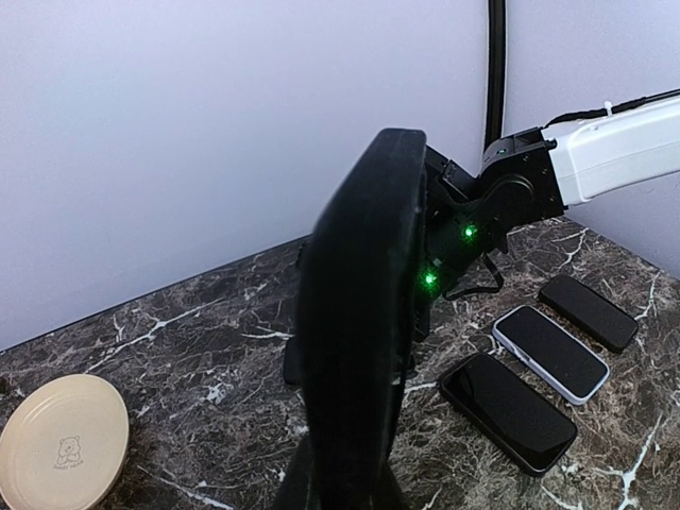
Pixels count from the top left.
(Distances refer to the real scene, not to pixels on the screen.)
Operator: Give me the direct distance from pixel (460, 353) to pixel (606, 410).
Robot: 7 in
Operator: Compute the depth of pixel (30, 213) in camera coordinates.
Robot: 16 in
Operator: What is the depth value of pixel (490, 158)?
Robot: 10 in
Operator: Is pixel (460, 353) nearer the camera than pixel (570, 457), or is it the reverse?
Robot: pixel (570, 457)
Operator: Tell me the distance from the viewpoint to pixel (322, 417).
Robot: 2 in
Operator: Does pixel (606, 410) fall at a range of less than 20 in from the camera?
Robot: yes
Operator: Find the depth of pixel (232, 361).
Robot: 16 in
